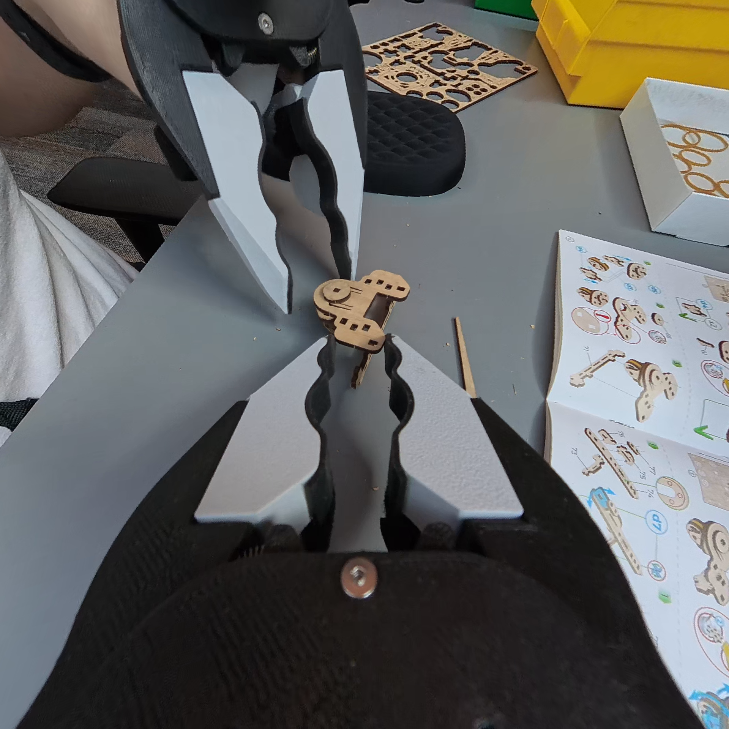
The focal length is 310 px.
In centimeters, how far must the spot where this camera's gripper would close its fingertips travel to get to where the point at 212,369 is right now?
9.0

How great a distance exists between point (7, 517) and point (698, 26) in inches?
23.89

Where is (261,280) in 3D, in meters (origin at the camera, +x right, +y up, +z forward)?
(-0.053, 0.043, 0.158)

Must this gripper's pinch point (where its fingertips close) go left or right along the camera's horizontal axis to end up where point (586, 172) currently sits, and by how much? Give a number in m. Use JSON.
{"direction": "right", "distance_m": 0.205}

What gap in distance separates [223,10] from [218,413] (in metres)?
0.16

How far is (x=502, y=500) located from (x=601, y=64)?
1.484 ft

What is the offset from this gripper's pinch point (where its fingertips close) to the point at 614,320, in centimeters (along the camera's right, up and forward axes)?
(15.8, 1.4, 3.9)

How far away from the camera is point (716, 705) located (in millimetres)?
118

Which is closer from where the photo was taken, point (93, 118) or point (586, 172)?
point (586, 172)

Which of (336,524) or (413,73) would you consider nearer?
(336,524)

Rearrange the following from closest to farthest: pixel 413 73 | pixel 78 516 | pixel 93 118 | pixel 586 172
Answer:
pixel 78 516 < pixel 586 172 < pixel 413 73 < pixel 93 118

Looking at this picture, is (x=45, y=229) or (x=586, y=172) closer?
(x=45, y=229)

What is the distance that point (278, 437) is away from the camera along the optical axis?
82 mm

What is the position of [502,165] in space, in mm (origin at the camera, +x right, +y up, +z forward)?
(126, 182, 280)

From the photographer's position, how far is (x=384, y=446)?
16.0 cm

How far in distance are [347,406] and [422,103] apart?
29.6cm

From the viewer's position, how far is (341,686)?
4.0cm

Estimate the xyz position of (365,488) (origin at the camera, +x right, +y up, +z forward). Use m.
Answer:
(0.001, -0.061, 0.150)

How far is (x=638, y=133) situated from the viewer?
0.29 m

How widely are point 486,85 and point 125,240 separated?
53.50 inches

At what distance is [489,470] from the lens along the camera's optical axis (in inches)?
2.85

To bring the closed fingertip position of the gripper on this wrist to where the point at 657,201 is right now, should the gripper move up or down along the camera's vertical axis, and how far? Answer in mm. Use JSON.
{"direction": "up", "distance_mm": 119}

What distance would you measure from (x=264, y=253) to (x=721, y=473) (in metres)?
0.26

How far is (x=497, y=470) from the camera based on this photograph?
2.85 inches

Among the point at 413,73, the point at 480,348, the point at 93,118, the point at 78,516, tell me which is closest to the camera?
the point at 78,516

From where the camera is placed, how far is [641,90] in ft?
0.98

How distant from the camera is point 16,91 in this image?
0.18 meters
